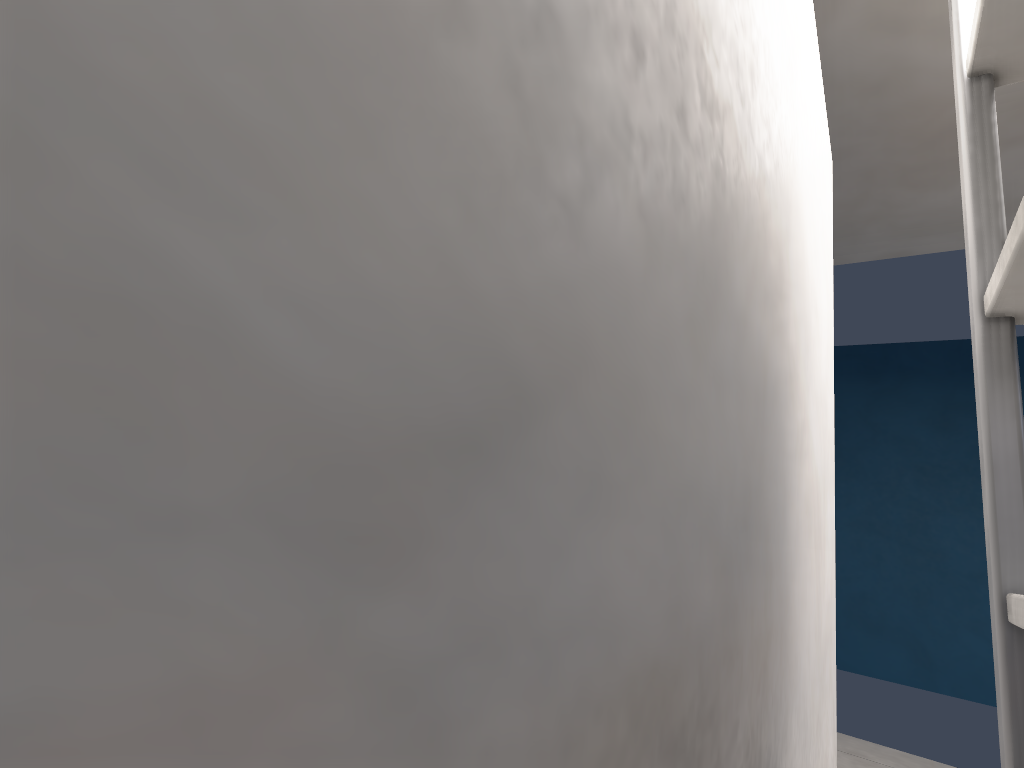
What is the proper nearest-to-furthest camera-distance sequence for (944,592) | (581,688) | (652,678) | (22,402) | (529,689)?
1. (22,402)
2. (529,689)
3. (581,688)
4. (652,678)
5. (944,592)

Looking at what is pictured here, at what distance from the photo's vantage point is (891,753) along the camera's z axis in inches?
133.61

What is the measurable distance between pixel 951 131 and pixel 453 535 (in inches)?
127.75

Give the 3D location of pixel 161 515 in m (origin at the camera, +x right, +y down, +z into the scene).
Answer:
(-0.066, 0.025, 0.101)

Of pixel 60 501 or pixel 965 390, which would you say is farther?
pixel 965 390

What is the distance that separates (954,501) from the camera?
17.952ft

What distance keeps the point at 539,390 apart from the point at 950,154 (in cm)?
332.4

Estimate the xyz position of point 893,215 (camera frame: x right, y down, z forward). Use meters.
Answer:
(2.191, -0.968, 3.062)

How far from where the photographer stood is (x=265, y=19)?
12.0 centimetres

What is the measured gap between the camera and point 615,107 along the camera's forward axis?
286 mm

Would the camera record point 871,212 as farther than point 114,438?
Yes

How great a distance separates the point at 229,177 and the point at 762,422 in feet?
2.087

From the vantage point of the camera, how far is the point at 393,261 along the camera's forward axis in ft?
0.495

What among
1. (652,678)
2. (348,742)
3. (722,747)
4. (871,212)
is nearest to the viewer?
(348,742)

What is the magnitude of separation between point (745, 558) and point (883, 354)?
694.6 cm

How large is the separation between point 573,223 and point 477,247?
0.076 metres

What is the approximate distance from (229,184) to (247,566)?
0.081 metres

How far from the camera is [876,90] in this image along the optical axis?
7.409ft

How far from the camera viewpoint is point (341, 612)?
13.4 cm

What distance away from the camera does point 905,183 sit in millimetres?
2790

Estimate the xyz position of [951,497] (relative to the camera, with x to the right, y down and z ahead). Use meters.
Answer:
(4.527, 1.169, 5.493)

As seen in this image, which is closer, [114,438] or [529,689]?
[114,438]

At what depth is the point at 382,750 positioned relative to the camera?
144 millimetres
